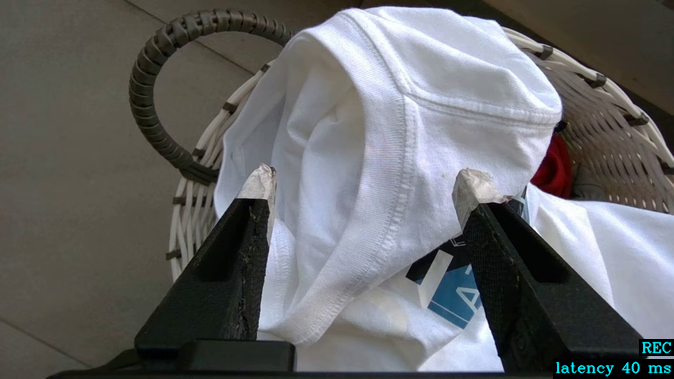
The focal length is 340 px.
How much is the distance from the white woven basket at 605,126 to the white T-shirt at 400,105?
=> 7.2 inches
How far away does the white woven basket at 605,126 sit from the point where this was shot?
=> 9.6 inches
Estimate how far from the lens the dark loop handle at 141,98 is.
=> 7.3 inches
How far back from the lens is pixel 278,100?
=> 8.4 inches
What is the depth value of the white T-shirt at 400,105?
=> 6.3 inches
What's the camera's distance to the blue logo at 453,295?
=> 7.4 inches
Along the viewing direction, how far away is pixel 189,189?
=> 9.7 inches
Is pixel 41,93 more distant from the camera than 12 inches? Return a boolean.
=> true
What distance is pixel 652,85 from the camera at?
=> 17.5 inches
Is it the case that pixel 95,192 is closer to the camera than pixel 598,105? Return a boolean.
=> false
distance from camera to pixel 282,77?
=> 8.3 inches
